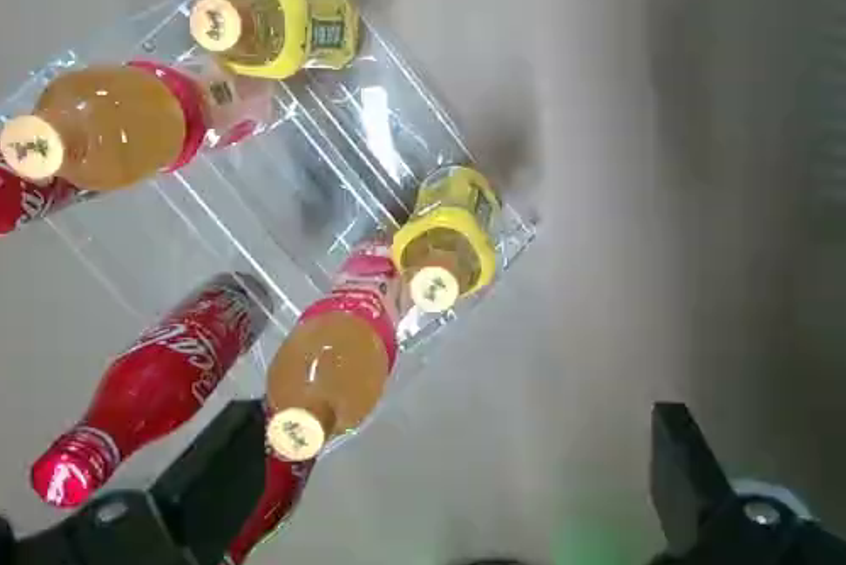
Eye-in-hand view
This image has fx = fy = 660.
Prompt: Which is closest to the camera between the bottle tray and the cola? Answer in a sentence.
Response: The cola is in front.

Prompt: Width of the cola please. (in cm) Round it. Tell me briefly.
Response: roughly 5 cm

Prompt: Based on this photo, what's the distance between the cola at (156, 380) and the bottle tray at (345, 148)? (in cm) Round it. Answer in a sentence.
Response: It comes to 29 cm.

